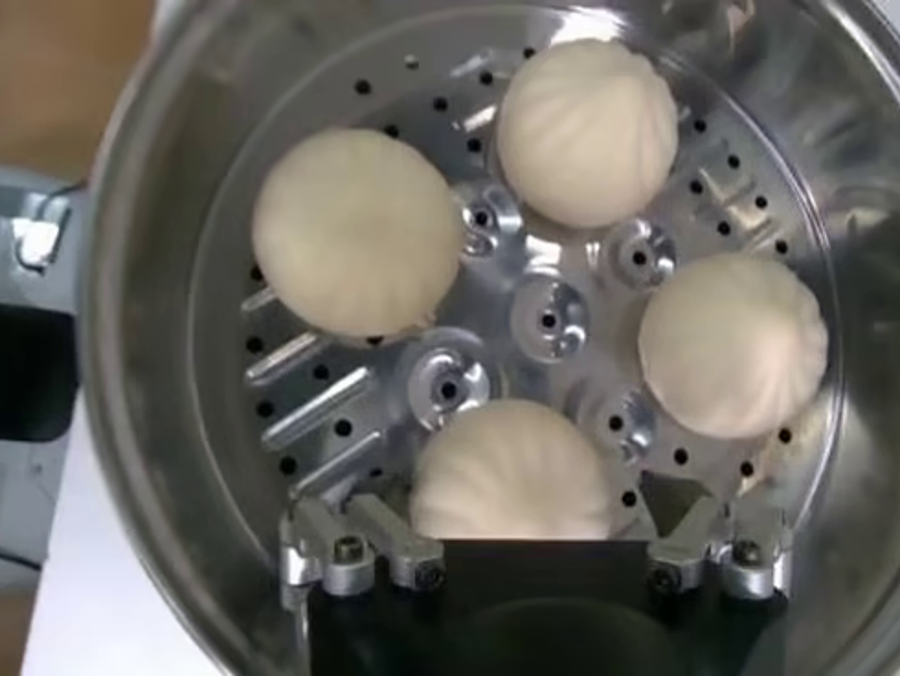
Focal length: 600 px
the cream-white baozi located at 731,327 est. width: 6.9 cm.
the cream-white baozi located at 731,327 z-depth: 21.9 cm.
